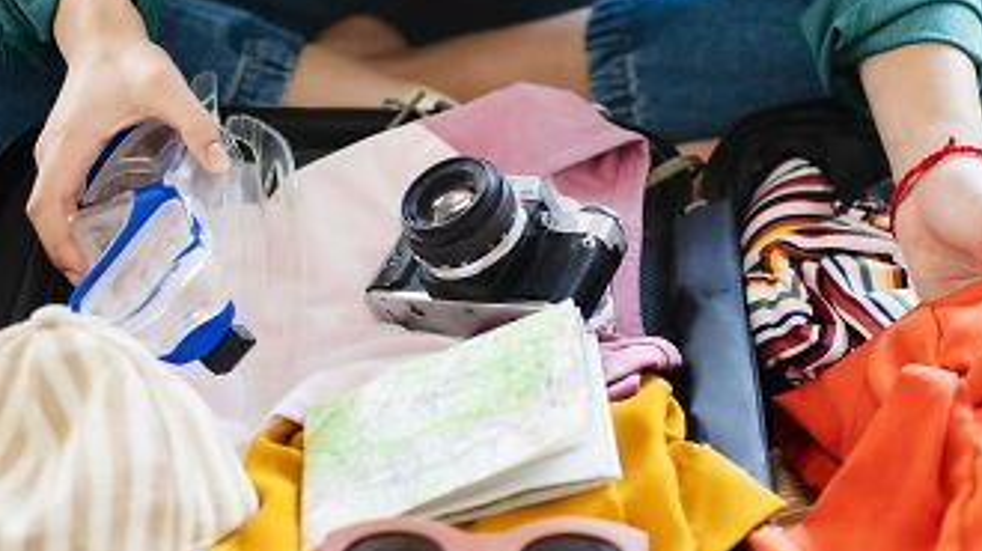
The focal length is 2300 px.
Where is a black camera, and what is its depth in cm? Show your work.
Position in the image: (492, 251)
Endpoints: (382, 266), (623, 242)
Size in the image = √((623 - 382)² + (266 - 242)²) = 242 px
Actual size ≈ 12.0 cm
Distance from the camera = focal length × actual size / size in the image = 2300 × 12.0 / 242 = 114.0 cm
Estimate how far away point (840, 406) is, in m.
1.15
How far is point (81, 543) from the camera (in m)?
0.98
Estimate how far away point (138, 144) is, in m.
1.17
